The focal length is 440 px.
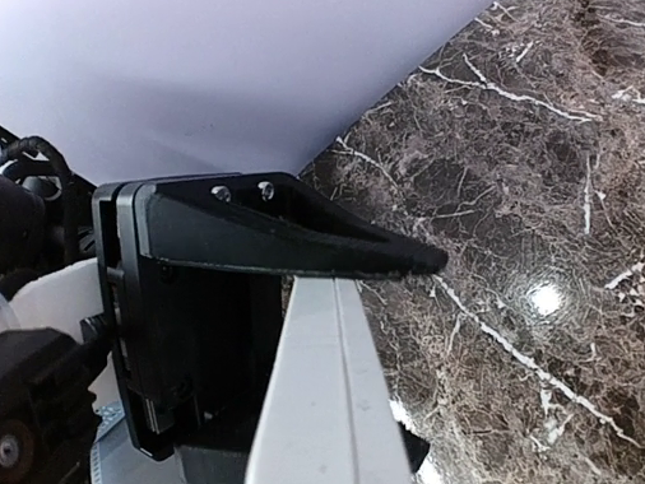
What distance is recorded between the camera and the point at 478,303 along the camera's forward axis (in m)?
0.378

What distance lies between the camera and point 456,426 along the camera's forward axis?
0.335 metres

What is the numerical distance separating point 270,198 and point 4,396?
0.335ft

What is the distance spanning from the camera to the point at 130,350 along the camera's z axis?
12.5 centimetres

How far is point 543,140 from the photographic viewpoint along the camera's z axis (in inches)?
16.02

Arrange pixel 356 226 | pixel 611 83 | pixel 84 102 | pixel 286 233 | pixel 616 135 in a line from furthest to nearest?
pixel 84 102 > pixel 611 83 > pixel 616 135 > pixel 356 226 > pixel 286 233

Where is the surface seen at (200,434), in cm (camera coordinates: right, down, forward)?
(-4.0, 6.4, 13.1)

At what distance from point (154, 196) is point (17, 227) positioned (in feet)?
0.277

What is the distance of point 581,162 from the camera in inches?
14.51

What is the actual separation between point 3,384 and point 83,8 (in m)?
0.543

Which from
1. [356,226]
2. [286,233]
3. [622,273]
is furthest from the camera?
[622,273]

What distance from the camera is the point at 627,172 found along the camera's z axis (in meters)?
0.333

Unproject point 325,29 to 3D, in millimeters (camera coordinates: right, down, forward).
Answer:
(5, -295, 561)

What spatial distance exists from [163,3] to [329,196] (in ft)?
1.106

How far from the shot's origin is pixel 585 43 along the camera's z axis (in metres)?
0.421

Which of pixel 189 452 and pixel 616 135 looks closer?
pixel 189 452

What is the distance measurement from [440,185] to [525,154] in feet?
0.331

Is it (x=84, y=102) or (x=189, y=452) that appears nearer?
(x=189, y=452)

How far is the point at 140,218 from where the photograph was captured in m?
0.114

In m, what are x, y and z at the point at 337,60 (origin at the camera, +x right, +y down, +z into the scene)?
(0.021, -0.262, 0.593)

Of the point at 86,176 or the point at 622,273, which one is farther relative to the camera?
the point at 86,176

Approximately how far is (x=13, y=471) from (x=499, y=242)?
401 mm

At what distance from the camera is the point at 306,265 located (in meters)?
0.111
